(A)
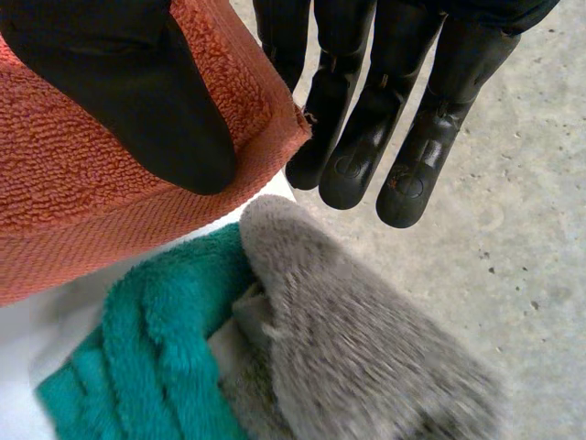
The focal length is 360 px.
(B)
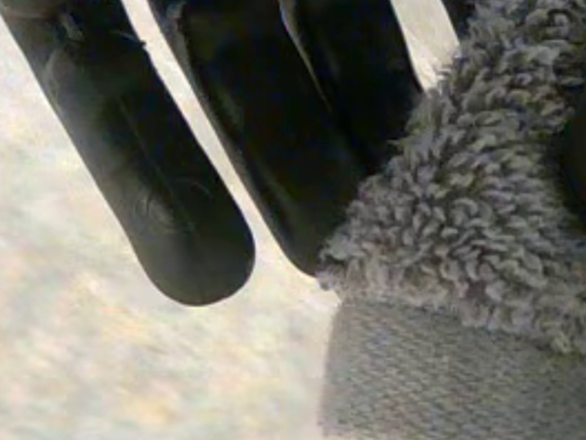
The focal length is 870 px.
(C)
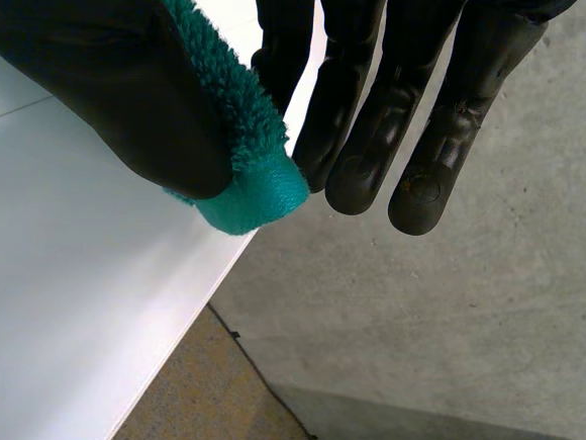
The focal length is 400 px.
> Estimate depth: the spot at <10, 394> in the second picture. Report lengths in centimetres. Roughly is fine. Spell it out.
sixty centimetres
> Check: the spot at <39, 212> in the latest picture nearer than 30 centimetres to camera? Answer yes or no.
yes
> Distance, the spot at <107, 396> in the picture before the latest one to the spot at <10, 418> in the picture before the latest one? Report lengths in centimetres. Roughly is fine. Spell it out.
six centimetres
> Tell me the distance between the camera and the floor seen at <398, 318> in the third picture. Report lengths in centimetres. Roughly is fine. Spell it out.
ninety-one centimetres
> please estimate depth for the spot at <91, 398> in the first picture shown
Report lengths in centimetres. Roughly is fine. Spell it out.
thirteen centimetres
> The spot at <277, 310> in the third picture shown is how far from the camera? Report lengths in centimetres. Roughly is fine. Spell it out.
one hundred four centimetres
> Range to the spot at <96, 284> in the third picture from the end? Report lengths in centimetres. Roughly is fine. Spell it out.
eighteen centimetres
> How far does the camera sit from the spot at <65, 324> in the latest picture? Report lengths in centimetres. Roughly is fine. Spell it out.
sixteen centimetres
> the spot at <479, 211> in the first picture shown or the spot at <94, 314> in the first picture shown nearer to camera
the spot at <94, 314> in the first picture shown
